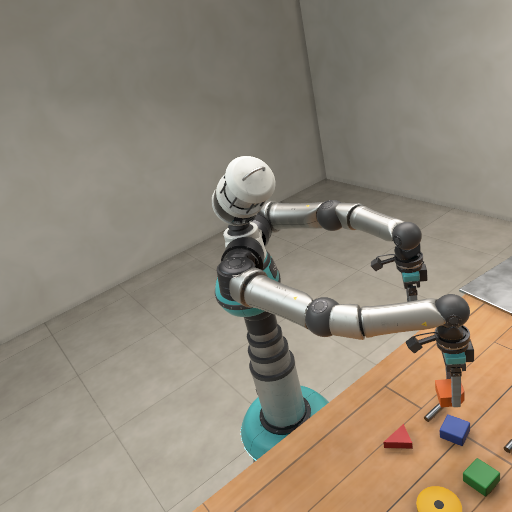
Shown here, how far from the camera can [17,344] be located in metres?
3.359

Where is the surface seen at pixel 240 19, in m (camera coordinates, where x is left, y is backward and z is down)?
(0.121, -3.764, -1.842)

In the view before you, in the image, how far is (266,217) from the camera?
1514 mm

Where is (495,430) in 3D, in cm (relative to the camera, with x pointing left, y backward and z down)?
(-57.3, -115.7, 41.8)

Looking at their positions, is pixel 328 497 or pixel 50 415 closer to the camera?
pixel 328 497

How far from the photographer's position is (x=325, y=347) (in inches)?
104.58

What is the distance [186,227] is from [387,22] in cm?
215.4

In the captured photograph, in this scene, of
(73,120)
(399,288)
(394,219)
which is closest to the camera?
(394,219)

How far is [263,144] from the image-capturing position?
4.229m

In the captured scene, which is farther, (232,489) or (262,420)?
(262,420)

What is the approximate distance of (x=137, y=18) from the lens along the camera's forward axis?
3.314 meters

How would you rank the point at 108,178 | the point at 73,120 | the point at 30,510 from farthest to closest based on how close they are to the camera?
1. the point at 108,178
2. the point at 73,120
3. the point at 30,510

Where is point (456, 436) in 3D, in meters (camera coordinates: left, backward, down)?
(-0.470, -1.133, 0.423)

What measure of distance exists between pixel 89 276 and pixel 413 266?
115.92 inches

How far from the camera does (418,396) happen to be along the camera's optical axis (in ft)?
4.240

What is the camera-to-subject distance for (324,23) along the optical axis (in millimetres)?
3899

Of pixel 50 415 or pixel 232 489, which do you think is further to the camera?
pixel 50 415

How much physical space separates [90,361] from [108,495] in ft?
3.400

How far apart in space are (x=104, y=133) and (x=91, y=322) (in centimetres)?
133.3

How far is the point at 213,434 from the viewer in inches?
90.50

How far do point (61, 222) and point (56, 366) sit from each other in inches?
39.64

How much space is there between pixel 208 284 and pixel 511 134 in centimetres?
224.3

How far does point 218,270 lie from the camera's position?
4.158ft
